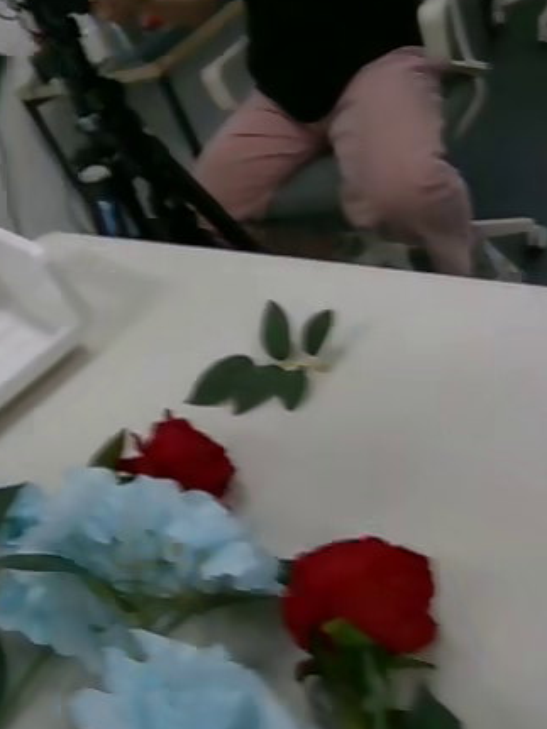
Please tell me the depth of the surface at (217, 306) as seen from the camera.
Looking through the camera, the surface at (217, 306) is about 72.6 centimeters away.
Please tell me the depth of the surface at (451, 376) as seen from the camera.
Looking through the camera, the surface at (451, 376) is about 51.7 centimeters away.
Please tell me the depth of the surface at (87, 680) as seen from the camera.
Looking through the camera, the surface at (87, 680) is about 42.8 centimeters away.
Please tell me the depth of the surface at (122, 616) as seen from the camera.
Looking through the camera, the surface at (122, 616) is about 41.5 centimeters away.
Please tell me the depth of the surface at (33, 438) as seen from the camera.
Looking through the camera, the surface at (33, 438) is about 67.1 centimeters away.
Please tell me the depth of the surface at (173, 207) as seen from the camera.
Looking through the camera, the surface at (173, 207) is about 111.4 centimeters away.
